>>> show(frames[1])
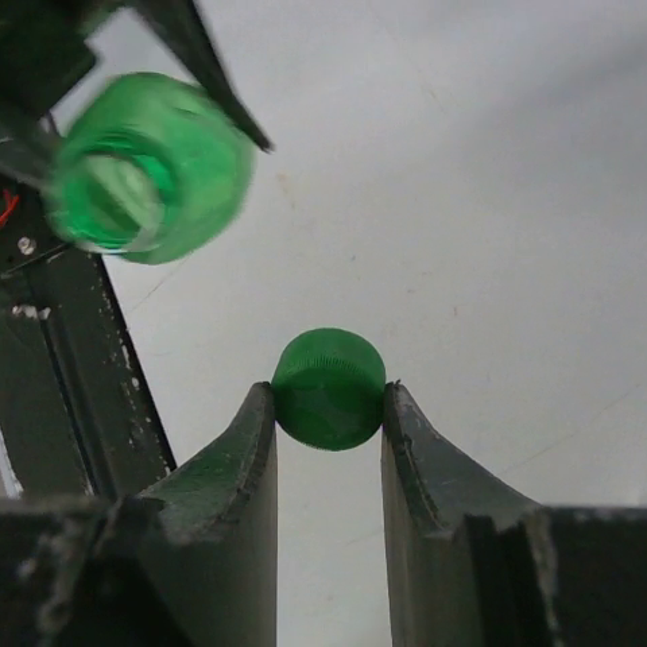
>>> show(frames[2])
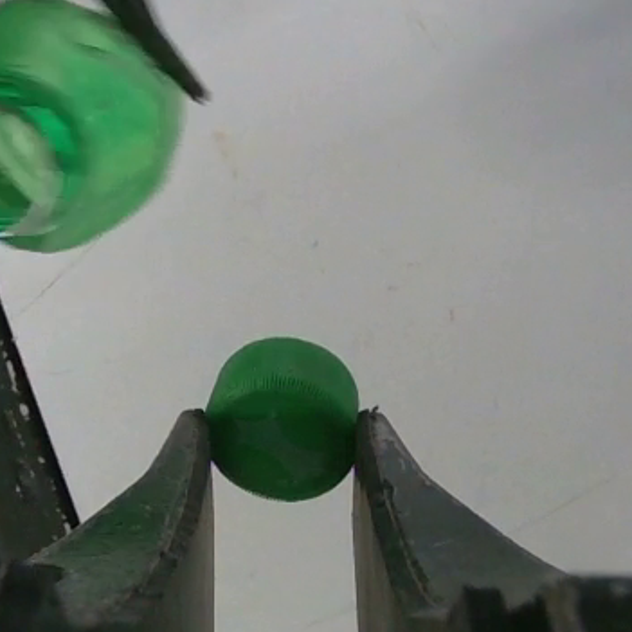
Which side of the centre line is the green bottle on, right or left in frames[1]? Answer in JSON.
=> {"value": "left"}
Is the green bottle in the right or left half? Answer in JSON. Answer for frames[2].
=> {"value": "left"}
